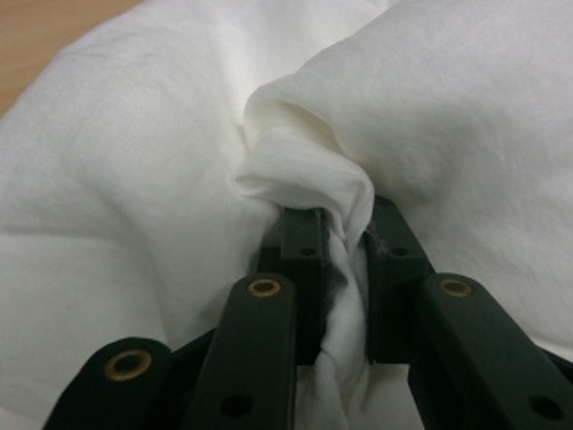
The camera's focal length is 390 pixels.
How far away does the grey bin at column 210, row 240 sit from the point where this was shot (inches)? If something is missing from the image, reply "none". none
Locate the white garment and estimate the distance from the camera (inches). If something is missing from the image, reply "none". column 316, row 180, 3.9 inches
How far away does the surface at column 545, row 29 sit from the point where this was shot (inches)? Approximately 4.4 inches.
